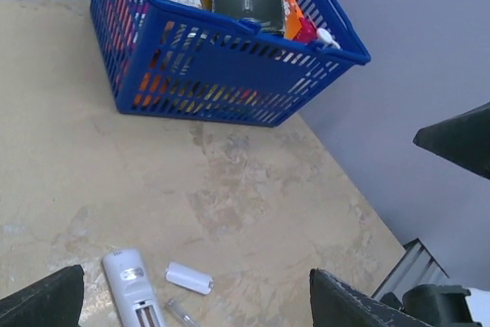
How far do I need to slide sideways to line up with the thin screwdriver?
left by 42 millimeters

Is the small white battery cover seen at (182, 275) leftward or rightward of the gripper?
left

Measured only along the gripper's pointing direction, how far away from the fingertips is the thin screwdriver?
around 146 millimeters

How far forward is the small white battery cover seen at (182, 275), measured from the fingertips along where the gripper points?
around 184 millimeters

